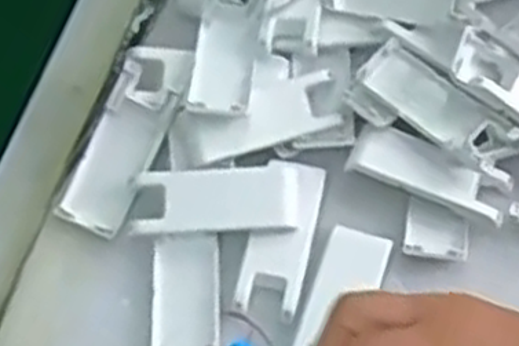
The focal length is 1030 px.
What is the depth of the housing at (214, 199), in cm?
63.9
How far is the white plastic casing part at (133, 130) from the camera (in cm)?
63.4
